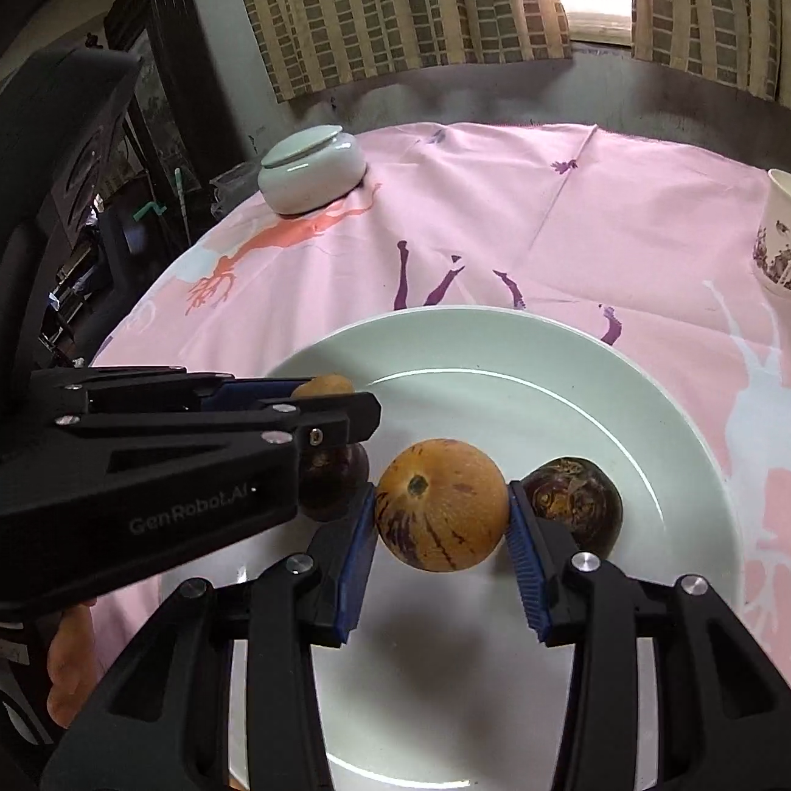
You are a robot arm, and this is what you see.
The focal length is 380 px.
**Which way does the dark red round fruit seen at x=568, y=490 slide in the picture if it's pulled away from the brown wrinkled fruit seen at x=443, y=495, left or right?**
right

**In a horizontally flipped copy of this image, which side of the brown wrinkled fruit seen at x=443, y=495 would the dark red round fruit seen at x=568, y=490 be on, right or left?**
left

